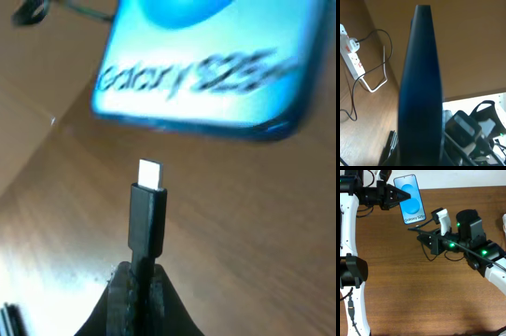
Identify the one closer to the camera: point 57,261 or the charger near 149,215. The charger near 149,215.
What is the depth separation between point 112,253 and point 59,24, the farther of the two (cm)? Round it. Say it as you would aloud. Twenty-five centimetres.
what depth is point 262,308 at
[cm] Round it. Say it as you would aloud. Thirty-three centimetres.
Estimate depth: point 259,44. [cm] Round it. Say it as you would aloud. Seven centimetres.
